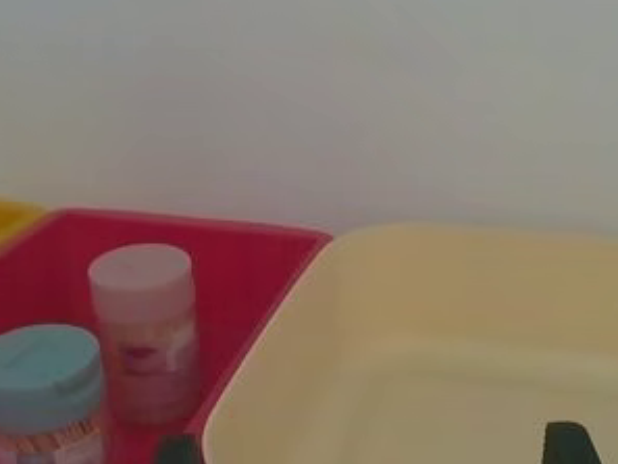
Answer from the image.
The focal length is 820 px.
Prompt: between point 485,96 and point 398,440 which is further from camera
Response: point 485,96

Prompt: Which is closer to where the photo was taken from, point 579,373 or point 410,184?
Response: point 579,373

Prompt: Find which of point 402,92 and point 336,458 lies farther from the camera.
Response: point 402,92

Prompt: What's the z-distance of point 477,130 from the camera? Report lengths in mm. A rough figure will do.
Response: 499

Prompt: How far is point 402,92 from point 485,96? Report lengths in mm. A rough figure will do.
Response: 50

